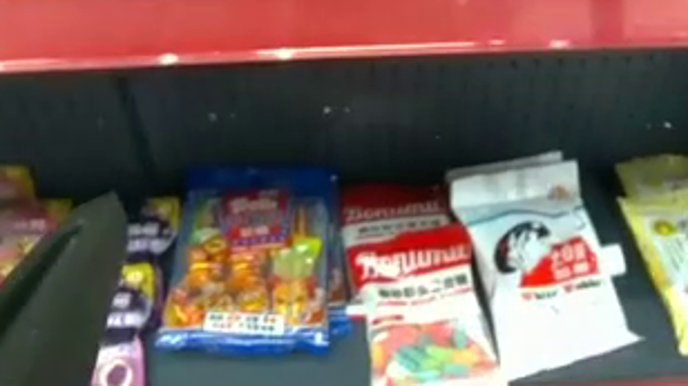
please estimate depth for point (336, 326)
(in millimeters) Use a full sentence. The estimated depth of point (336, 326) from the camera is 702 mm.
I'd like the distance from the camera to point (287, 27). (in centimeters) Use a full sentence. Point (287, 27) is at a depth of 37.4 cm.
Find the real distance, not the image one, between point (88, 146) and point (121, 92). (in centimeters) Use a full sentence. The direct distance between point (88, 146) and point (121, 92) works out to 8.1 cm.
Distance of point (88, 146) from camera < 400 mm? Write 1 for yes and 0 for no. 0
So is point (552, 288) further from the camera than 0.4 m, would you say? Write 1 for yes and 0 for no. 1
